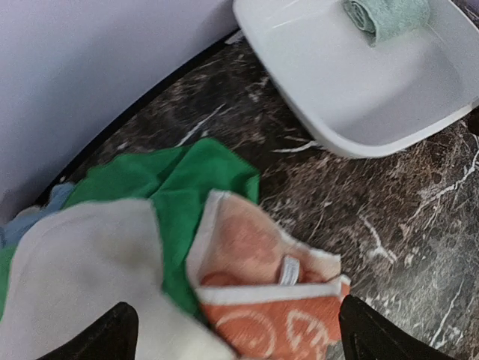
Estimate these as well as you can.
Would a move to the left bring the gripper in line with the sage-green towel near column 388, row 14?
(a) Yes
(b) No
(b)
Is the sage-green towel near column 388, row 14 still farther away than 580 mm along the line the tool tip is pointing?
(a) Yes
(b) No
(b)
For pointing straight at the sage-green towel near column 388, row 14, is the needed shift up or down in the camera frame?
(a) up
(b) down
(a)
